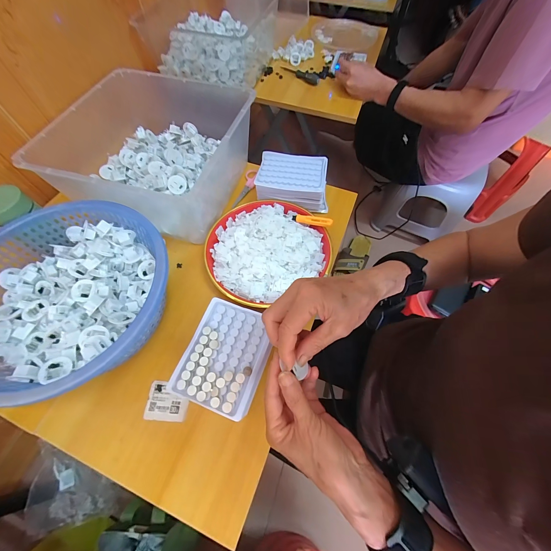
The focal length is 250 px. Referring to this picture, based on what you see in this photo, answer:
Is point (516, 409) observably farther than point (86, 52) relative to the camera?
No

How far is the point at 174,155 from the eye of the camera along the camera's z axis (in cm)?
50.2

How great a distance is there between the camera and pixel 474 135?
661mm

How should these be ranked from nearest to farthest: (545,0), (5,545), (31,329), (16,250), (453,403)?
(453,403) < (31,329) < (16,250) < (545,0) < (5,545)

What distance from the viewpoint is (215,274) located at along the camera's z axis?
16.24 inches

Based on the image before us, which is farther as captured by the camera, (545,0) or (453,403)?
(545,0)

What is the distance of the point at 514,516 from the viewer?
0.16 meters

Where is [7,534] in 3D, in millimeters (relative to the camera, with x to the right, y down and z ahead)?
(-722, 697, 669)

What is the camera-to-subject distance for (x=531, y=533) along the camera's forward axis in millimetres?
149

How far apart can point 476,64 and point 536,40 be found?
4.13 inches

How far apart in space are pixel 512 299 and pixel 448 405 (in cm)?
10.7

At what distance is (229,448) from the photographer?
0.32m

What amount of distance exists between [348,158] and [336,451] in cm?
137.3

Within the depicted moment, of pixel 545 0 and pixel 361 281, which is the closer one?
pixel 361 281

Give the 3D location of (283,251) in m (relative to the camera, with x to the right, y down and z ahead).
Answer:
(0.013, -0.041, 0.434)

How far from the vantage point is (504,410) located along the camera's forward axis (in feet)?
0.59

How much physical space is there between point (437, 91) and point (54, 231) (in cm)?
85.7

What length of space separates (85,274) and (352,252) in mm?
893

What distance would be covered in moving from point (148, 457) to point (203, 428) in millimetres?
71

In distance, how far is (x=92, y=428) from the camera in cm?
33.4

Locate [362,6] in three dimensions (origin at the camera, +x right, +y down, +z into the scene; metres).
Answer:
(0.329, -1.010, 0.940)

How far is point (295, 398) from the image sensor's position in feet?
0.76

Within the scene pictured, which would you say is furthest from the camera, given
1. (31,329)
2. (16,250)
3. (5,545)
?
(5,545)
